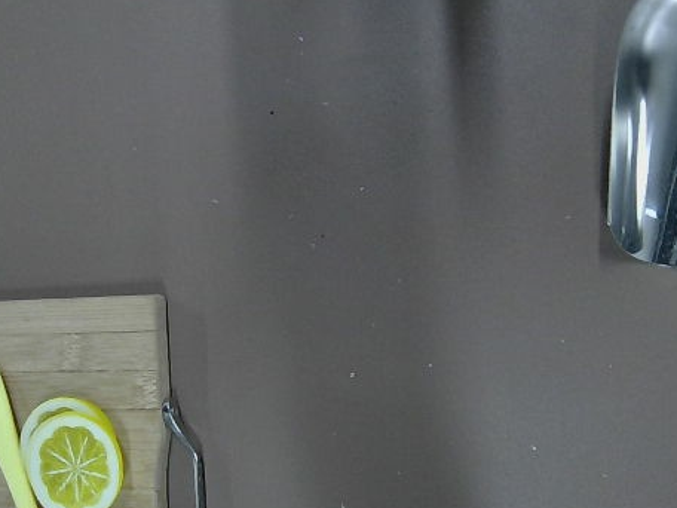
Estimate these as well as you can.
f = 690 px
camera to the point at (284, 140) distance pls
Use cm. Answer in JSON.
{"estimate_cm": 39.1}
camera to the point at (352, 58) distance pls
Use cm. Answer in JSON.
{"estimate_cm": 38.6}
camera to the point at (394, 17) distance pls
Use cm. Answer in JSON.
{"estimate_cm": 38.3}
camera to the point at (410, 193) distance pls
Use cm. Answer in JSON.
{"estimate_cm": 37.7}
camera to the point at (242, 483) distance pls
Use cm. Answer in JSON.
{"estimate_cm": 38.8}
